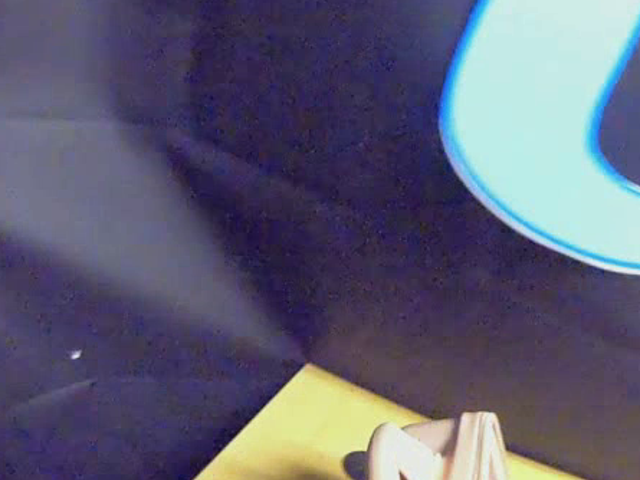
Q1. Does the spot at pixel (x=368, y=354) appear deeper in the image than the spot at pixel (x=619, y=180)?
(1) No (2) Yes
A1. 2

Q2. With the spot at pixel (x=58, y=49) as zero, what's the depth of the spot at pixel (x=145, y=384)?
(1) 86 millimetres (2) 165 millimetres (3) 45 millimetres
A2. 2

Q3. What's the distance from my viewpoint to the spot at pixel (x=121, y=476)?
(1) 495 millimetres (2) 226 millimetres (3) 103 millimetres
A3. 1

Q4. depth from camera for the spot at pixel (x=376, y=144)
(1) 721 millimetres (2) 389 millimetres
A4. 2

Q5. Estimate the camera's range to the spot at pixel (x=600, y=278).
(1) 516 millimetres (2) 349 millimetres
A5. 2

